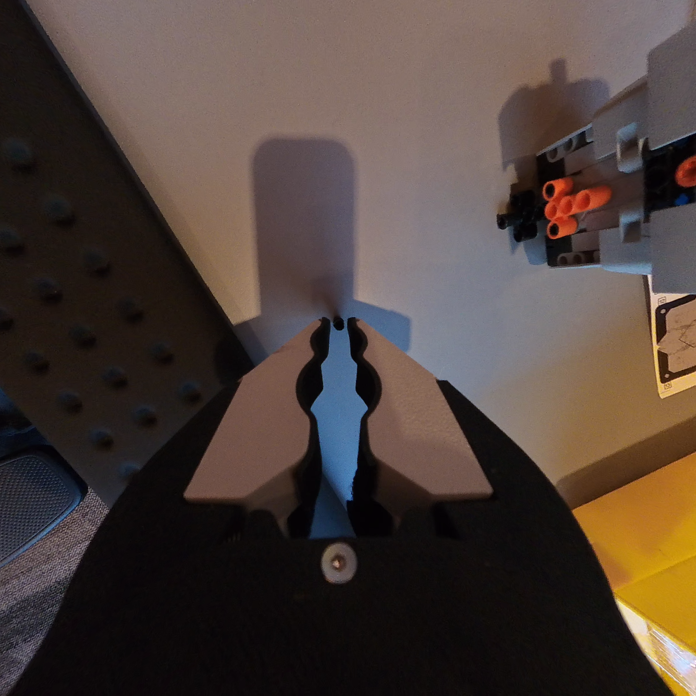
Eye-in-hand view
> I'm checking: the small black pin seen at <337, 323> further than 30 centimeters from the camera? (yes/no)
No
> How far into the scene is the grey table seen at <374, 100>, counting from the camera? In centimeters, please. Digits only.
14.2
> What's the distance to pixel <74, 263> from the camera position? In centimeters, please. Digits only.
12.3
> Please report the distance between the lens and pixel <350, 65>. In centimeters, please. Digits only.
13.8
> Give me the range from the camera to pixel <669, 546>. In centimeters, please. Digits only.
16.1
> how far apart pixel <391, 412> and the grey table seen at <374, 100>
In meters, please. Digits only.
0.142
